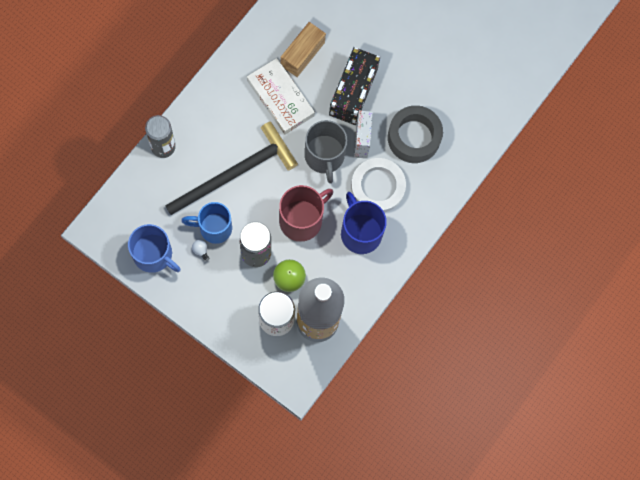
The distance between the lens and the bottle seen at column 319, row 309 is 2.45 meters.
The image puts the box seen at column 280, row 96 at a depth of 2.80 meters.
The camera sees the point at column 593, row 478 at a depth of 3.42 meters.
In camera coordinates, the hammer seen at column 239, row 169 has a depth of 2.76 meters.
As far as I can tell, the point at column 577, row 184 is 3.60 meters from the camera.
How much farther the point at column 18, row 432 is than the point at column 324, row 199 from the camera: 0.65 meters.
